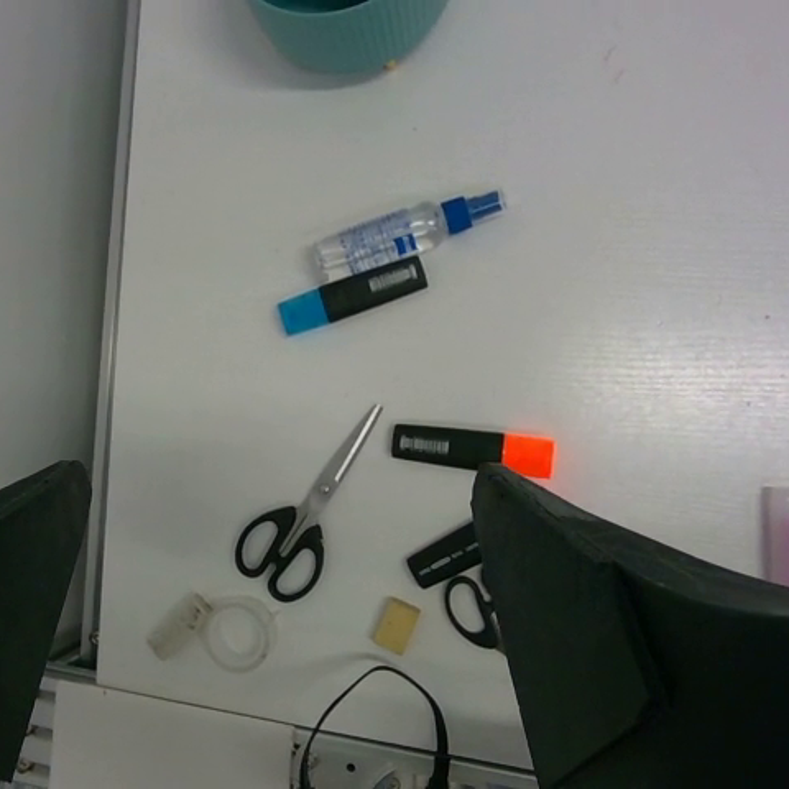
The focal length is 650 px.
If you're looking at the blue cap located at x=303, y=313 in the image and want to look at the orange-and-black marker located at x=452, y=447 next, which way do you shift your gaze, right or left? Right
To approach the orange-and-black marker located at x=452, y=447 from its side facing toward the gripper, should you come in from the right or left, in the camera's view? Left
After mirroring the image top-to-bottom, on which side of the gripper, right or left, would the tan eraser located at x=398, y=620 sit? Right
